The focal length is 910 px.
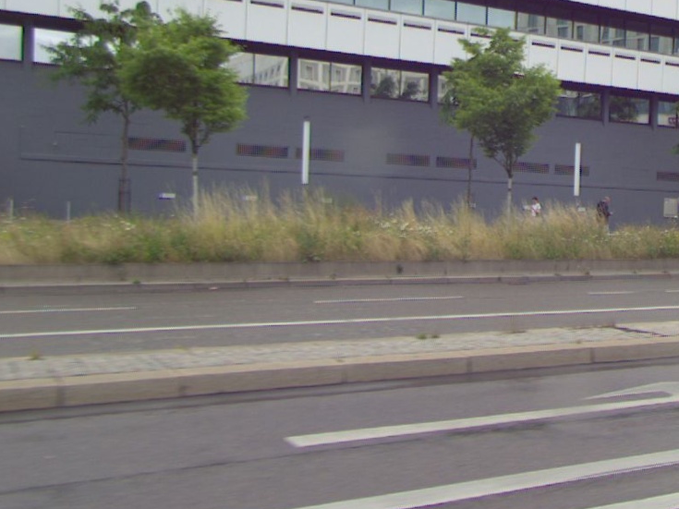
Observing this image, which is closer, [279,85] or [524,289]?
[524,289]

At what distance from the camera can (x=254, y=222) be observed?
21.2 m

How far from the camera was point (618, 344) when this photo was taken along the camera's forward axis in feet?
29.6

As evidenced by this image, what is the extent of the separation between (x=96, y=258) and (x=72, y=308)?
5120mm

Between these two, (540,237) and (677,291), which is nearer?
(677,291)

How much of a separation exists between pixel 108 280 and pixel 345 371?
11.4m

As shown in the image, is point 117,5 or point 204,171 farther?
point 204,171

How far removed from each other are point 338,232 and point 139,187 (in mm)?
20765

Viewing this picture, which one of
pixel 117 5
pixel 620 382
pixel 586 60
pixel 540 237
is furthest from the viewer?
pixel 586 60

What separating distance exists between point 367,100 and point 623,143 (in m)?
15.8

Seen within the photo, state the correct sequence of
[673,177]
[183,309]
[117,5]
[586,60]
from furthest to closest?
1. [673,177]
2. [586,60]
3. [117,5]
4. [183,309]

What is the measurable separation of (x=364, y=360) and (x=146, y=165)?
3341 cm

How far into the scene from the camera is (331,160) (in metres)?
43.1

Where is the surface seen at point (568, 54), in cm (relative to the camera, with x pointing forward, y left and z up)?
(4593, -1192, 1006)

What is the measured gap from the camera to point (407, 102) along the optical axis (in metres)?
44.4

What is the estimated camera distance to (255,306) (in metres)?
14.3

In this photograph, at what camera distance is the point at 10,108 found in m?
38.1

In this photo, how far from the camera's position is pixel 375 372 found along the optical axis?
806 cm

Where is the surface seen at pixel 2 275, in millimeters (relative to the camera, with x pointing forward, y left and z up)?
(17872, 5975, -347)

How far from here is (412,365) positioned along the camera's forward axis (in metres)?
8.26

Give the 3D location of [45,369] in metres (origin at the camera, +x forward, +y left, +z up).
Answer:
(7.36, 2.15, -0.82)

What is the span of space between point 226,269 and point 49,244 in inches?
133

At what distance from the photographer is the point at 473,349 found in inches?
331
